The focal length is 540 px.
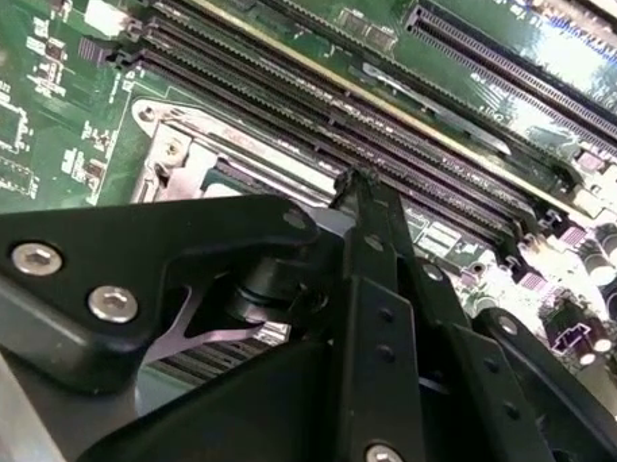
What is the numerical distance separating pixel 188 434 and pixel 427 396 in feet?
0.144

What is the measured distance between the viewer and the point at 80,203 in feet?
0.664

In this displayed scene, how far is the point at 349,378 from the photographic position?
75mm

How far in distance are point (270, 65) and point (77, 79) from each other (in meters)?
0.065

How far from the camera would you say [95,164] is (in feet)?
0.630

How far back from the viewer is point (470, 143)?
0.141 meters

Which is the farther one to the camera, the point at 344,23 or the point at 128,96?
the point at 128,96

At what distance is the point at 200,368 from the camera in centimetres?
23.7

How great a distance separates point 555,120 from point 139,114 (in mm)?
133

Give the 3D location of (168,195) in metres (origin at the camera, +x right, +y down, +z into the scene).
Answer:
(-0.048, -0.012, 0.187)

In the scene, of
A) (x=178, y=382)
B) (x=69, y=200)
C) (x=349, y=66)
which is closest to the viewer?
(x=349, y=66)

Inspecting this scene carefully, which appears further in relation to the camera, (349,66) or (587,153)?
(587,153)

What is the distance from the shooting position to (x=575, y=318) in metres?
0.191

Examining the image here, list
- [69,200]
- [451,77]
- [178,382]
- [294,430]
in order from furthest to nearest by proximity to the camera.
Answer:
[178,382] > [69,200] > [451,77] > [294,430]

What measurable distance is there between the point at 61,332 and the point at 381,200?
0.098 meters

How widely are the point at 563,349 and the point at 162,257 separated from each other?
0.544 feet

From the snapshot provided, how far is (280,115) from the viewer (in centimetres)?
17.0

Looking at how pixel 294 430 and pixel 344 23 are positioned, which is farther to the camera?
pixel 344 23

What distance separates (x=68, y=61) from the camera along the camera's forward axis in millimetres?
173

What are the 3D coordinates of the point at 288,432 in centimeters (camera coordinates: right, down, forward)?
(-0.3, 2.7, 7.2)

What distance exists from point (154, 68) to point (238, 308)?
9.0 cm

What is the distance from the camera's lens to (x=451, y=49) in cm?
14.5

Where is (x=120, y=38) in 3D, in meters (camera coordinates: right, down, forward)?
(-0.054, -0.055, 0.156)
